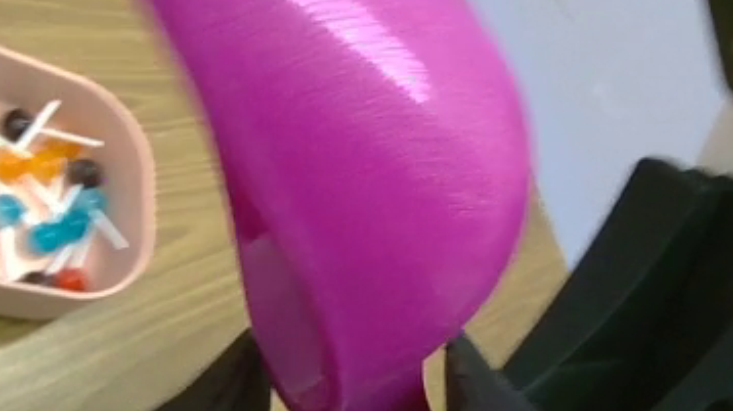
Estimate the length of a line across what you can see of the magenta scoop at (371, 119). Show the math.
Physical span ≈ 3.8 cm
Endpoints: (223, 177), (506, 68)
Apparent span = √((506 − 223)² + (177 − 68)²) = 303 px
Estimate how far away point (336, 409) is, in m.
0.12
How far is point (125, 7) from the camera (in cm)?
44.0
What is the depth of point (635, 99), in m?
0.74
